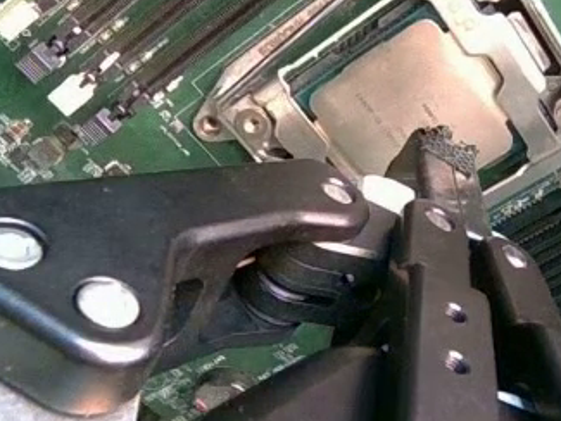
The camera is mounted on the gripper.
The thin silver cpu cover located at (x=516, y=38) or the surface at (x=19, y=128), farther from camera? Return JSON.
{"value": "surface at (x=19, y=128)"}

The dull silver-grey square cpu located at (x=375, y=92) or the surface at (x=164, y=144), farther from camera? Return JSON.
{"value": "surface at (x=164, y=144)"}

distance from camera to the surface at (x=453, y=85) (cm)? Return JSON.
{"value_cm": 16.6}

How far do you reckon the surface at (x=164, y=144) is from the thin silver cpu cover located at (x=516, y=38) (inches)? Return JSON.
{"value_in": 3.9}

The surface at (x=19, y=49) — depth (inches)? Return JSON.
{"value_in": 7.4}

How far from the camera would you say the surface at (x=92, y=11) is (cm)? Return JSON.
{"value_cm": 17.4}

